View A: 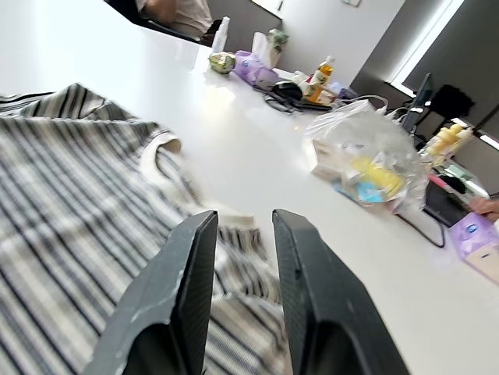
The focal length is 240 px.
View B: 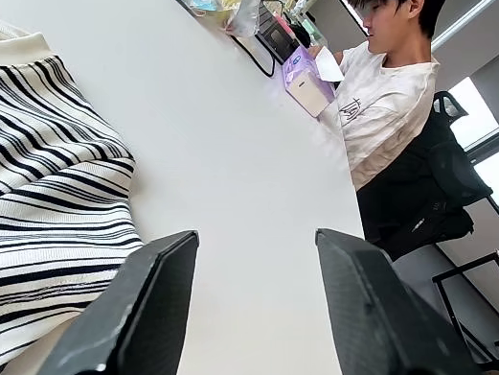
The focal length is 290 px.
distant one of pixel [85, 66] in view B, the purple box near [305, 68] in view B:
The purple box near [305, 68] in view B.
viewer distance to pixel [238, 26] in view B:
57 cm.
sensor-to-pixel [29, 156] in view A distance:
21 cm.
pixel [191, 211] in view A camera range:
24 cm.
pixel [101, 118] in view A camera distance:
29 cm.
